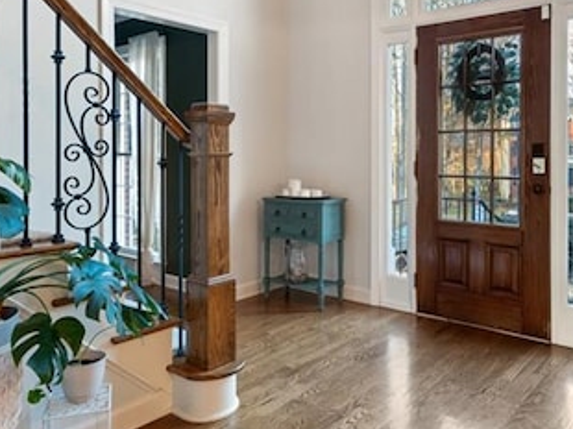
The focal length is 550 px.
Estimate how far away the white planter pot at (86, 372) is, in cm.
194.8
